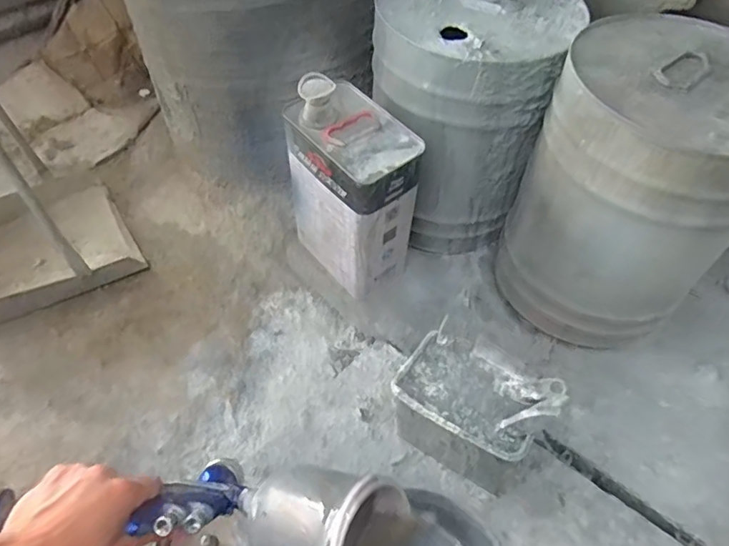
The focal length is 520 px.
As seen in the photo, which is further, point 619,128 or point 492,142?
point 492,142

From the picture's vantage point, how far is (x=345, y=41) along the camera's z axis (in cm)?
81.3

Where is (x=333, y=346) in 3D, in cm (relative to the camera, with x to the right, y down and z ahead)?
(-5.0, 11.8, 82.3)

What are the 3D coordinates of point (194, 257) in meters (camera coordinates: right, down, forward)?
(-0.313, -0.028, 0.956)

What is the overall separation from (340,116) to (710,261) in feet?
1.565

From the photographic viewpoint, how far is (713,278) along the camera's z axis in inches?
31.59

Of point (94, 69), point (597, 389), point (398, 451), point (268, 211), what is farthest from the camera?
point (94, 69)

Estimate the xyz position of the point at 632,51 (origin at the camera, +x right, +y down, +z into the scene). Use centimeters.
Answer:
(29.8, -24.7, 57.8)

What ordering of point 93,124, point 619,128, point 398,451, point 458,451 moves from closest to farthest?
point 619,128 < point 458,451 < point 398,451 < point 93,124

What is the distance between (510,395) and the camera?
0.565 m

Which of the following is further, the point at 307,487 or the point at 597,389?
the point at 597,389

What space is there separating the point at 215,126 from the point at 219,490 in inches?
25.84

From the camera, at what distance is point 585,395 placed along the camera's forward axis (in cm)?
70.0

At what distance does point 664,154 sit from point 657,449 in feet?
1.185

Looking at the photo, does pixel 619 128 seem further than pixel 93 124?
No

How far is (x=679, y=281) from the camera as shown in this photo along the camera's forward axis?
633mm

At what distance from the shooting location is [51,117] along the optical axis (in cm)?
132.8

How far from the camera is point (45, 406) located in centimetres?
76.6

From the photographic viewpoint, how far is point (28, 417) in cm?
75.2

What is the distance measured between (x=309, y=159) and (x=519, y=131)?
0.272 meters

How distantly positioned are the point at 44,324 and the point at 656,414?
937 mm

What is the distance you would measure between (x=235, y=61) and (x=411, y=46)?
33.8 centimetres

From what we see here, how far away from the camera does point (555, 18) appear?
634 mm
